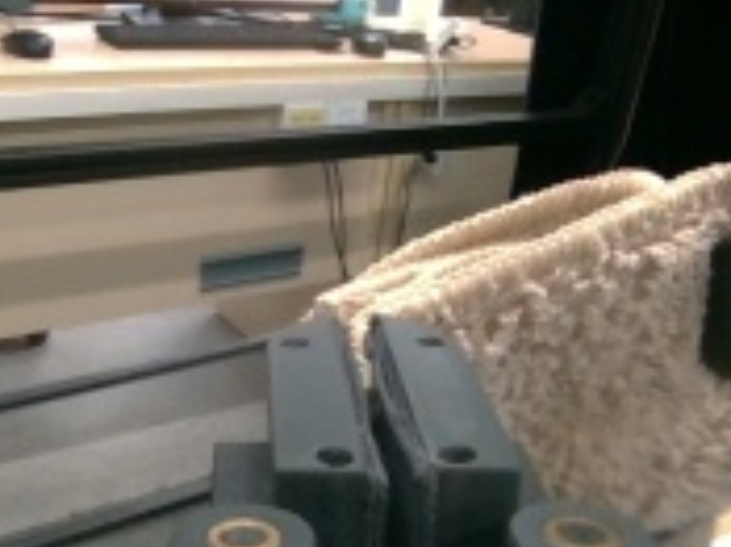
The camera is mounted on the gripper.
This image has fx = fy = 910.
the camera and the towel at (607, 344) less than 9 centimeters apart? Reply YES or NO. NO
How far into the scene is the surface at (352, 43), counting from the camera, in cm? Around 171.7 centimeters.
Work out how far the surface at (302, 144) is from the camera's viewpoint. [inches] The depth is 46.8 inches.
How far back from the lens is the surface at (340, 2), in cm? It's roughly 195.8 centimeters from the lens.
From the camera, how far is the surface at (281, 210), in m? Its depth is about 1.640 meters.
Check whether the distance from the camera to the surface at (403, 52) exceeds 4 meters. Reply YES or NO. NO
